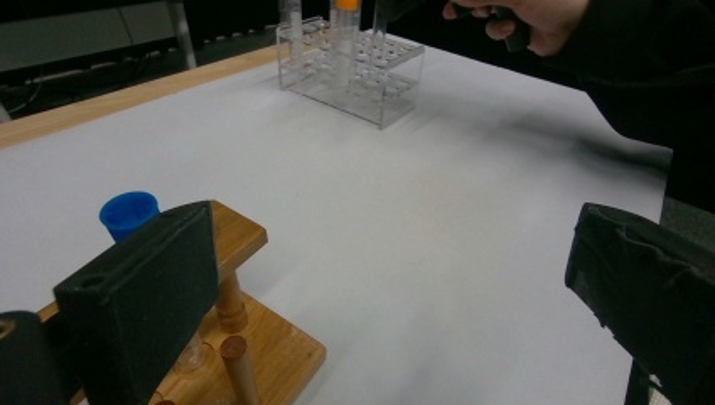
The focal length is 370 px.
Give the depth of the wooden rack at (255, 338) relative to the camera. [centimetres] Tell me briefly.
Depth: 19.8 cm.
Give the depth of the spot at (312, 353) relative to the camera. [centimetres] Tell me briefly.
Depth: 19.4 cm.
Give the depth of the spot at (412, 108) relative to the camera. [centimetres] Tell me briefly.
Depth: 44.8 cm.
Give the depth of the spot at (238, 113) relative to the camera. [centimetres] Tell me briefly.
Depth: 41.3 cm.
